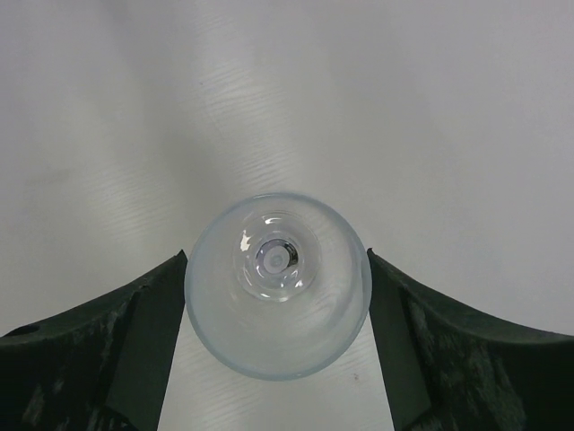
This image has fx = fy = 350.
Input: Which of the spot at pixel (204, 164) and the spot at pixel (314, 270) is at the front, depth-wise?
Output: It looks like the spot at pixel (314, 270) is nearer.
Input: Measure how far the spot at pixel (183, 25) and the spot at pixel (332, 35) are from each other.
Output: That's roughly 13.6 centimeters.
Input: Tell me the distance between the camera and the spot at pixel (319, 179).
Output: 31.4 centimeters, roughly.
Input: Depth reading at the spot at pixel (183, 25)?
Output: Around 31.6 centimeters.
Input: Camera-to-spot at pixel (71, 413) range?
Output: About 7.2 centimeters from the camera.
